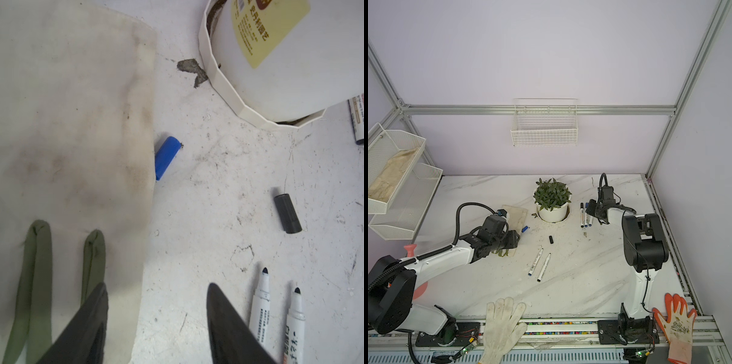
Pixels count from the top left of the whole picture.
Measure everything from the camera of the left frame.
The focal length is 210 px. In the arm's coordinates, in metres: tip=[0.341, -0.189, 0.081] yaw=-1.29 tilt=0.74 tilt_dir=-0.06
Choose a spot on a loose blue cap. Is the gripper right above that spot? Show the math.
Loose blue cap: at (166, 157)
Where the gripper would land: (136, 274)
Error right in the picture ≈ 0.023 m
Error up in the picture ≈ 0.080 m
Picture right, in the arm's axes = (cos(yaw), sin(yaw)) = (cos(-1.29), sin(-1.29)) = (0.277, -0.961)
Picture up, in the arm's axes = (-sin(yaw), cos(yaw)) = (0.961, 0.277)
Move = error right × picture right + error up × picture up = 0.023 × (0.277, -0.961) + 0.080 × (0.961, 0.277) = (0.083, 0.000) m
Goal = tip + move = (0.341, -0.189) + (0.083, 0.000) = (0.424, -0.189) m
Length of the move = √(0.083² + 0.000²) = 0.083 m
Lined up (within 0.02 m)? 0.083 ≥ 0.02, so no
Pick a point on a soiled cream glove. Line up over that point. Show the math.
Soiled cream glove: at (46, 126)
Where the gripper would land: (136, 274)
Error right in the picture ≈ -0.064 m
Error up in the picture ≈ 0.092 m
Picture right, in the arm's axes = (cos(yaw), sin(yaw)) = (cos(-1.29), sin(-1.29)) = (0.277, -0.961)
Picture up, in the arm's axes = (-sin(yaw), cos(yaw)) = (0.961, 0.277)
Move = error right × picture right + error up × picture up = -0.064 × (0.277, -0.961) + 0.092 × (0.961, 0.277) = (0.071, 0.087) m
Goal = tip + move = (0.341, -0.189) + (0.071, 0.087) = (0.412, -0.102) m
Length of the move = √(0.071² + 0.087²) = 0.112 m
Already lined up (within 0.02 m)? 0.112 ≥ 0.02, so no
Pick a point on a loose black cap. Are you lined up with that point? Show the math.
Loose black cap: at (287, 213)
Where the gripper would land: (136, 274)
Error right in the picture ≈ 0.144 m
Error up in the picture ≈ 0.042 m
Picture right, in the arm's axes = (cos(yaw), sin(yaw)) = (cos(-1.29), sin(-1.29)) = (0.277, -0.961)
Picture up, in the arm's axes = (-sin(yaw), cos(yaw)) = (0.961, 0.277)
Move = error right × picture right + error up × picture up = 0.144 × (0.277, -0.961) + 0.042 × (0.961, 0.277) = (0.080, -0.127) m
Goal = tip + move = (0.341, -0.189) + (0.080, -0.127) = (0.421, -0.316) m
Length of the move = √(0.080² + (-0.127)²) = 0.150 m
Lined up (within 0.02 m)? 0.150 ≥ 0.02, so no
